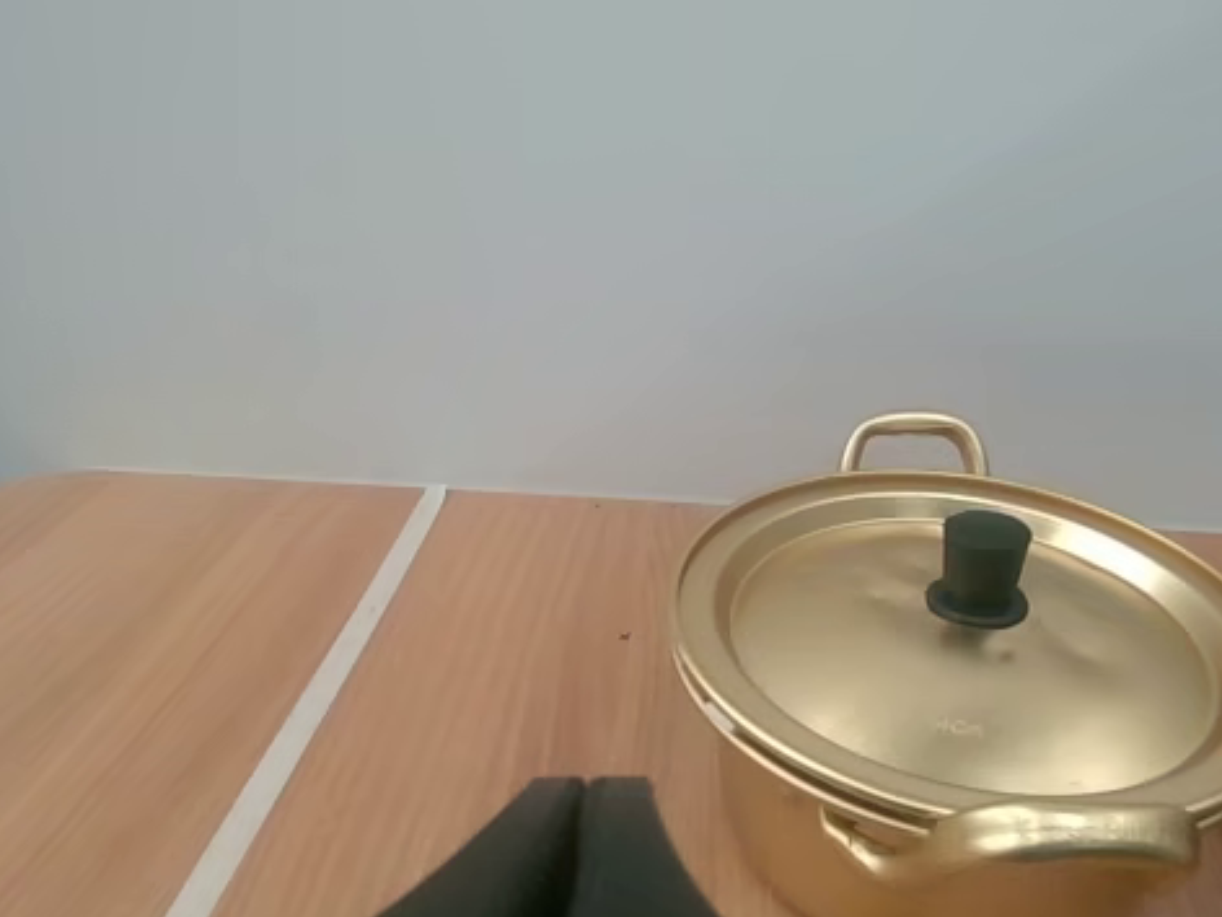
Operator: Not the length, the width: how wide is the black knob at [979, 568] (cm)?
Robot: 2.1 centimetres
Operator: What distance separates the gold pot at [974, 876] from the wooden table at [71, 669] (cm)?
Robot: 33.2 centimetres
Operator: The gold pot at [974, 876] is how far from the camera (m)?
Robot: 0.210 metres
